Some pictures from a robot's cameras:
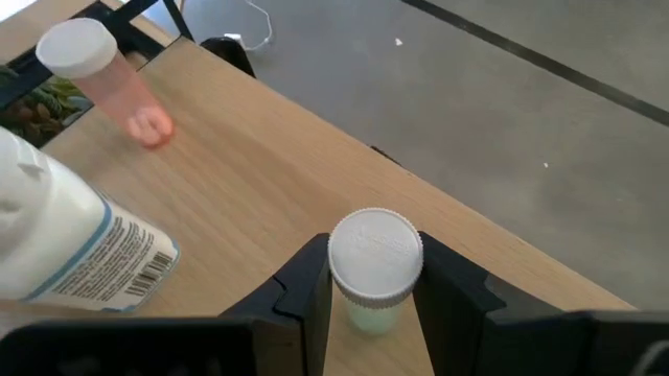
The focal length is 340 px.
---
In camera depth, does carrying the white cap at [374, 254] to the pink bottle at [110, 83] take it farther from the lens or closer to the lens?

farther

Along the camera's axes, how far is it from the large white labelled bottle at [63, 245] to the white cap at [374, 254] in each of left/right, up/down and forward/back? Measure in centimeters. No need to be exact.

9 cm to the right, 0 cm down and 1 cm back

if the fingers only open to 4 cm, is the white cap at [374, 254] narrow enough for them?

yes

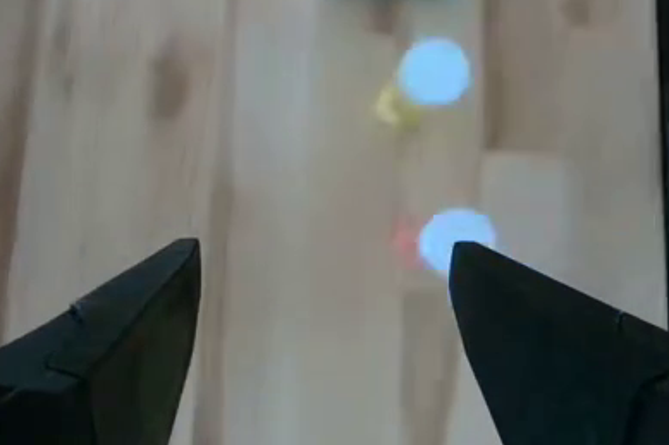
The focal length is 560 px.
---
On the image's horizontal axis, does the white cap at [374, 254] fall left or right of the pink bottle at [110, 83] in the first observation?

right

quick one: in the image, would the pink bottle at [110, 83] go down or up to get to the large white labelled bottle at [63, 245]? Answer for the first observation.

down

